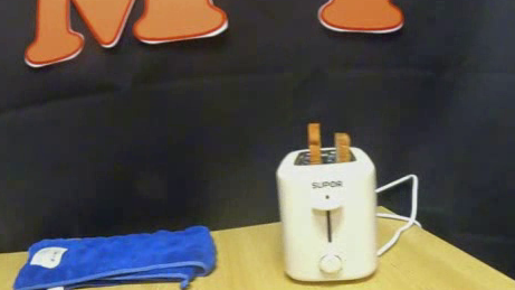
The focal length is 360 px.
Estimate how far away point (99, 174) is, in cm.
65.3
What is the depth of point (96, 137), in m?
0.62
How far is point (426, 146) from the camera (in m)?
0.68
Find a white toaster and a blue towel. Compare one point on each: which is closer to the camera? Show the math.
White toaster: at (324, 190), depth ≈ 42.9 cm
Blue towel: at (164, 254), depth ≈ 55.9 cm
Compare the depths: 42.9 < 55.9
Closer to the camera: white toaster
